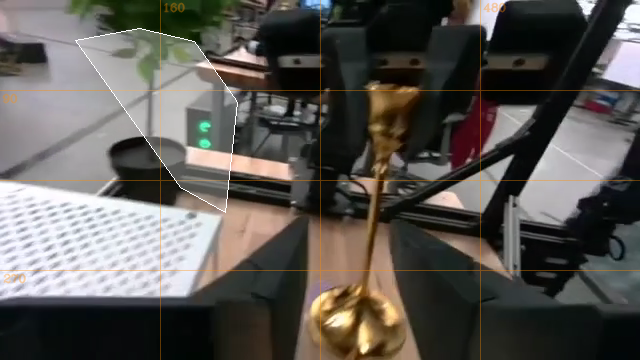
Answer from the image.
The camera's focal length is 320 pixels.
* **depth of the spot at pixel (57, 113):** 268.0 cm
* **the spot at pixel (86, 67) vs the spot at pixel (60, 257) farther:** The spot at pixel (86, 67)
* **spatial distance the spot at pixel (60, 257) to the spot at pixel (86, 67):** 459.7 cm
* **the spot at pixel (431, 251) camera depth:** 8.0 cm
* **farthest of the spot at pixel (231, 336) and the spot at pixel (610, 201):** The spot at pixel (610, 201)
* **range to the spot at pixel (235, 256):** 57.1 cm
